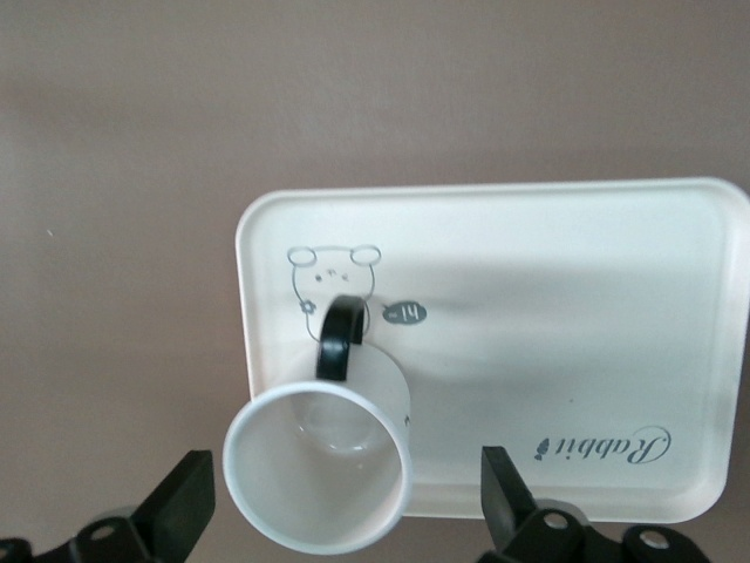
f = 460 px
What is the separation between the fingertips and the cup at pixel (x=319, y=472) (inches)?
5.7
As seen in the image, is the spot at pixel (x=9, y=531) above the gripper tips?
no
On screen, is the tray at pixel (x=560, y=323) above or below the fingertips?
above
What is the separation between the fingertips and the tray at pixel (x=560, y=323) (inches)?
7.1
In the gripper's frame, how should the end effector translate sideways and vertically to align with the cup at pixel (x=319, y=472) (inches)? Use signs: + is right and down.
-1.1, 2.7
